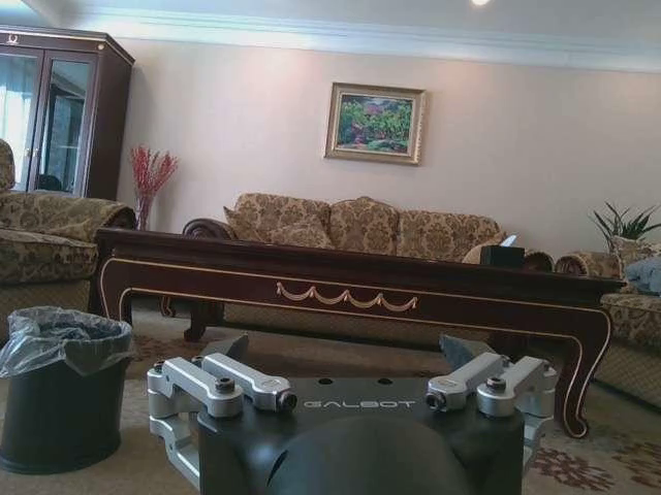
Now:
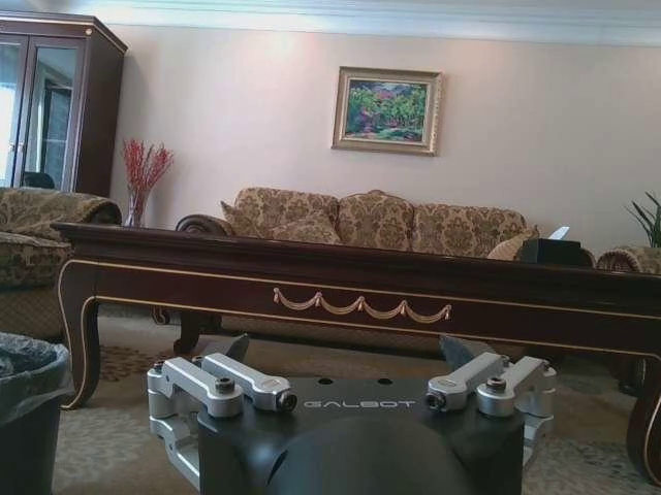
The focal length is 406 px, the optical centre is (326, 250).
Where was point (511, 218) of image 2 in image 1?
[486, 224]
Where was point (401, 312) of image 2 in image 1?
[377, 303]
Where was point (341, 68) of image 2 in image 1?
[334, 84]
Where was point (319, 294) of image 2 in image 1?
[313, 288]
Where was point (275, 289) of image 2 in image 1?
[277, 283]
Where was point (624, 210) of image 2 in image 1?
[586, 218]
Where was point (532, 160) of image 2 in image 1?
[507, 171]
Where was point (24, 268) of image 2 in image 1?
[62, 265]
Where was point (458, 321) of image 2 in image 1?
[422, 310]
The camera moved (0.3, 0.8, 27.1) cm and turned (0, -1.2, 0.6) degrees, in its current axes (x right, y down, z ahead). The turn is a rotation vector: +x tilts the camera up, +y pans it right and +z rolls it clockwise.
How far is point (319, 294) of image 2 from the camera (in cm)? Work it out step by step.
In image 1: (313, 288)
Lens distortion: small
Corrected for the turn = (313, 288) rotated by (0, 1.2, -0.6) degrees = (322, 288)
Disparity in y = 288 - 294 = -6 px, too small to triangulate
Depth: about 104.8 cm
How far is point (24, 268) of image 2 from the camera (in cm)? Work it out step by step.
In image 1: (62, 265)
Lens distortion: small
Corrected for the turn = (62, 265) rotated by (0, 1.2, -0.6) degrees = (74, 267)
Disparity in x = 74 - 24 = 50 px
Pixels from centre = 74 - 326 = -252 px
Depth = (focal length * move right - pixels from centre * move ahead) / disparity = (406 * 0.3 - (-252) * 27.1) / 50 = (121.8 - (-6829.2)) / 50 = 6951 / 50 = 139.0 cm
